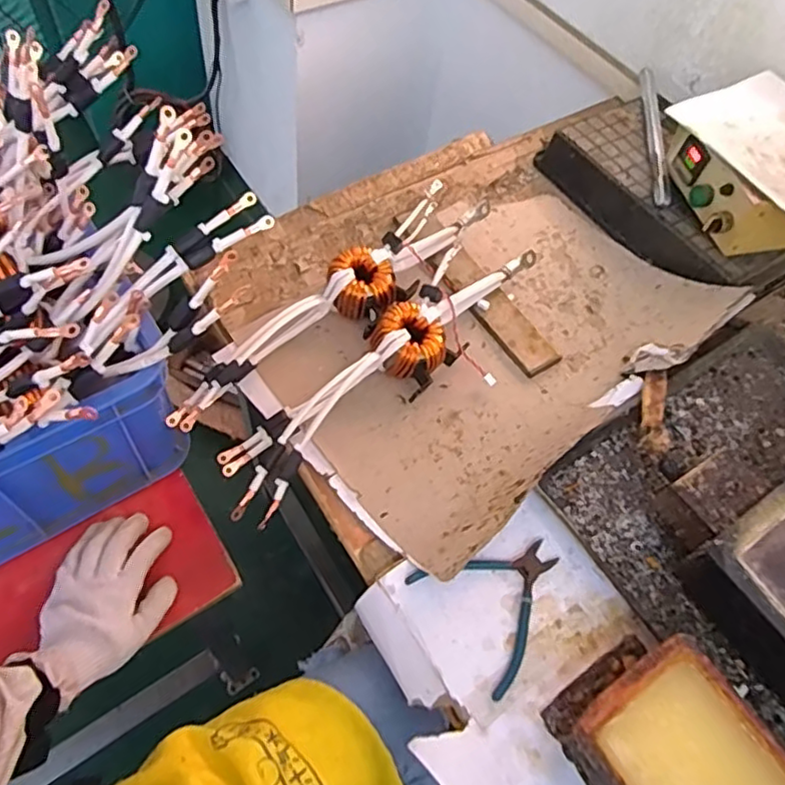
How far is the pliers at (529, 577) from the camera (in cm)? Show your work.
Opposite edges: (410, 573), (503, 698)
True size across the view ≈ 14.9 cm
Apparent size = sqrt((503 - 410)^2 + (698 - 573)^2) = 156 px
Focal length ≈ 620 px
Distance from the camera = focal length * true size / apparent size = 620 * 14.9 / 156 = 59.2 cm
